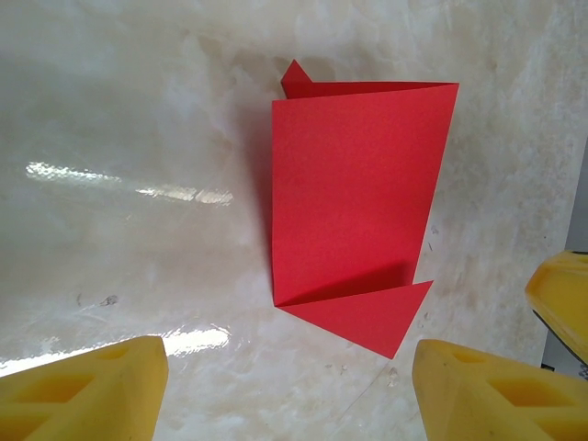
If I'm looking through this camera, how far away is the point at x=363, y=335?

8.5 inches.

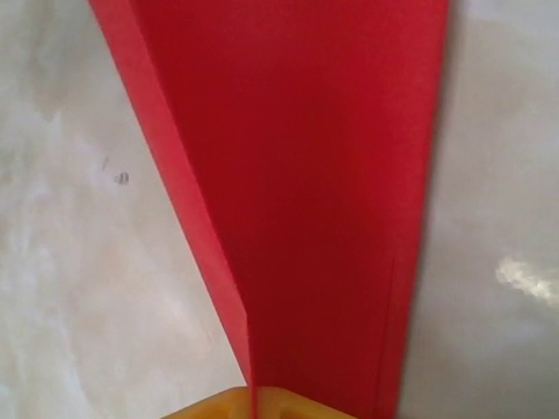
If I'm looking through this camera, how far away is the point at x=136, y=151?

5.5 inches.

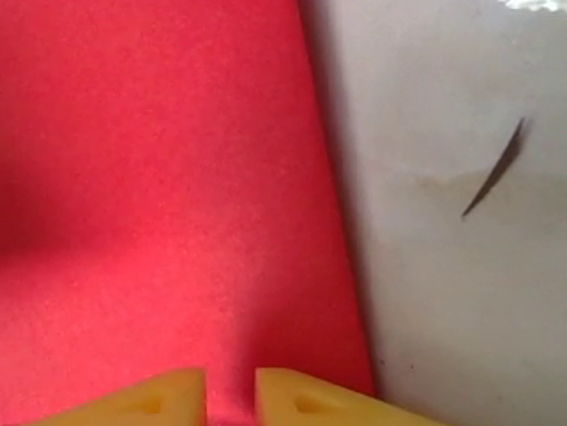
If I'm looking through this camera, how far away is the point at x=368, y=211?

3.4 inches.

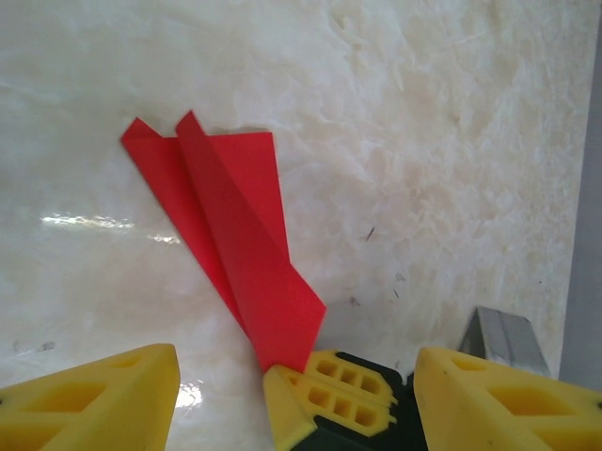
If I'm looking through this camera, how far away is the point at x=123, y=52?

6.2 inches.

